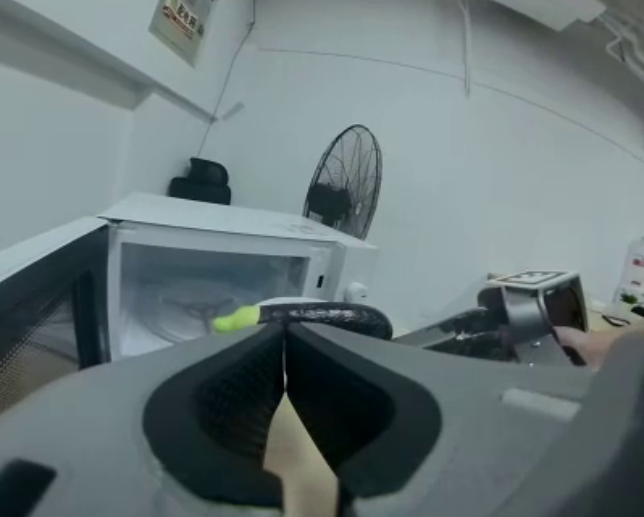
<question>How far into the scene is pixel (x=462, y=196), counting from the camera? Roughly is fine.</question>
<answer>1.66 meters</answer>
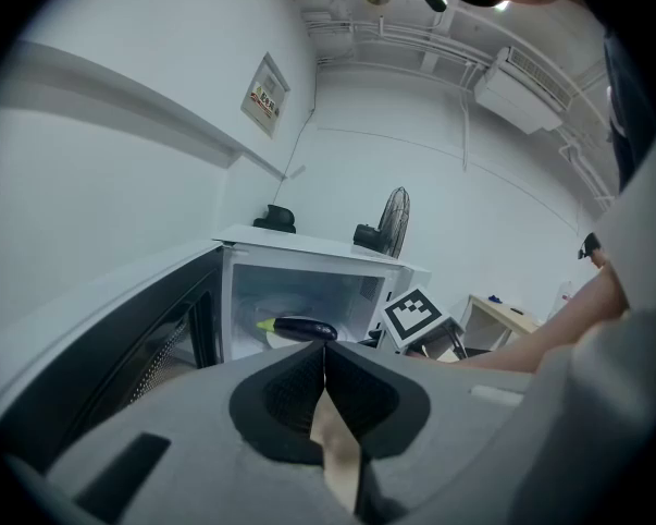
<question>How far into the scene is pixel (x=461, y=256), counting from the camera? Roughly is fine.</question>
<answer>1.48 meters</answer>
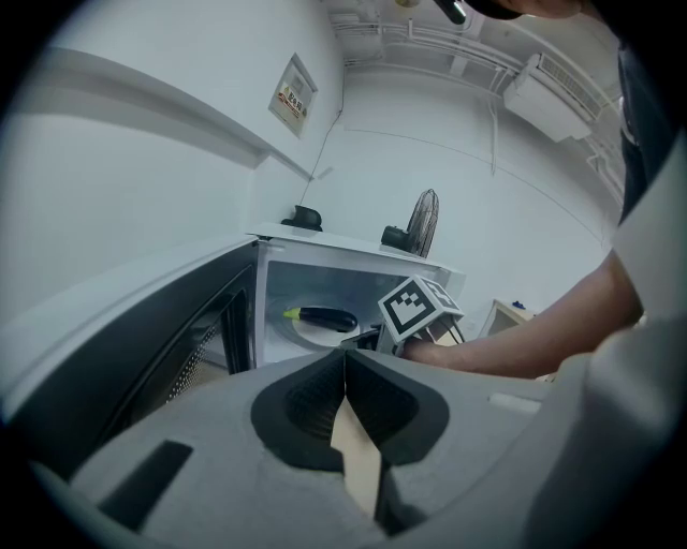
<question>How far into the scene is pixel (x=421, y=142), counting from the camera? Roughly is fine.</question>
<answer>1.30 meters</answer>
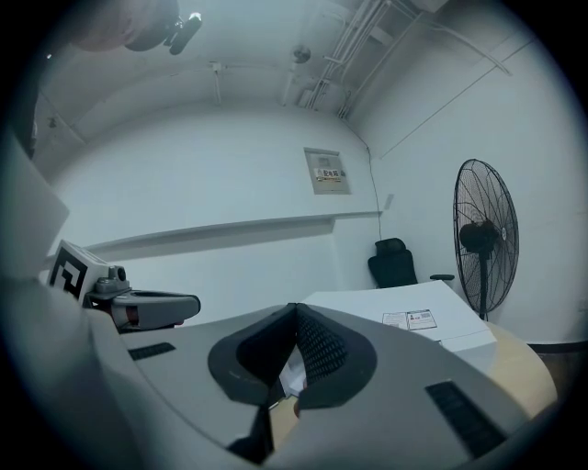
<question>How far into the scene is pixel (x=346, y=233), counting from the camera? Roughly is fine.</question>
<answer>1.29 meters</answer>
